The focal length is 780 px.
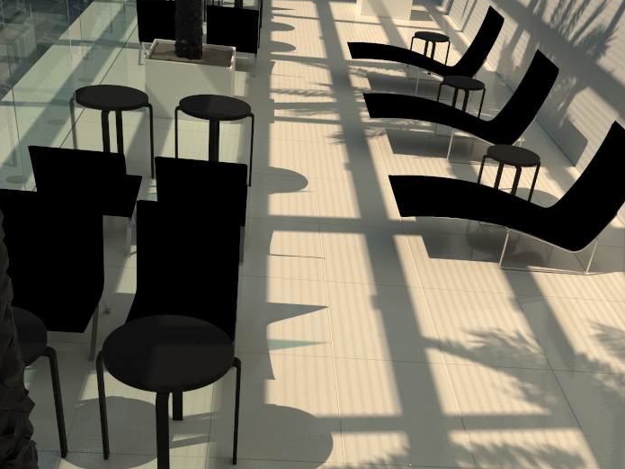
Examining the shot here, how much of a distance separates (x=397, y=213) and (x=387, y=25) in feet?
29.3

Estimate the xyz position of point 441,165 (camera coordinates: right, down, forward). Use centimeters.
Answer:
(151, -79, 943)

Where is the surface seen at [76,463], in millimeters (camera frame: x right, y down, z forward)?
(-1345, 1285, 4346)

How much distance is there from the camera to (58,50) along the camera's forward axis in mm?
6889

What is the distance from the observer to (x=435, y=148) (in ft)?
32.6

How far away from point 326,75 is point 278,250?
19.5ft

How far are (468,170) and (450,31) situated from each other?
25.0 feet

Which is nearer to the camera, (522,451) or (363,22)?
(522,451)

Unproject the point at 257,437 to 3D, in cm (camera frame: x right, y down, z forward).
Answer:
(-34, 123, 469)

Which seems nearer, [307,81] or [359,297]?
[359,297]

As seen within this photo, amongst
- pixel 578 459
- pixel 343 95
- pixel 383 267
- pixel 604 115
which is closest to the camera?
pixel 578 459

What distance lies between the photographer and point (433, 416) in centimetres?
505

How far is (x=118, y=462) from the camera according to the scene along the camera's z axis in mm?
4381

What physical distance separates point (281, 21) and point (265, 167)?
7.32 m

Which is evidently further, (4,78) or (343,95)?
(343,95)

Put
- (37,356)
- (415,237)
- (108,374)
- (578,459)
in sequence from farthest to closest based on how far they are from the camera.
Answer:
(415,237)
(108,374)
(578,459)
(37,356)

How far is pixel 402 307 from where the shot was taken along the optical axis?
632cm

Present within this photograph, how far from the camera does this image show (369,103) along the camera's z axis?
31.9 ft

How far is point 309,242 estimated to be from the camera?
7223 millimetres

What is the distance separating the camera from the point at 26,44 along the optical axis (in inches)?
270

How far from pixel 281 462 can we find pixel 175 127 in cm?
433

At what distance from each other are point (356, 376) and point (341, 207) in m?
2.91

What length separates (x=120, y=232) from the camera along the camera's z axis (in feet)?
23.0
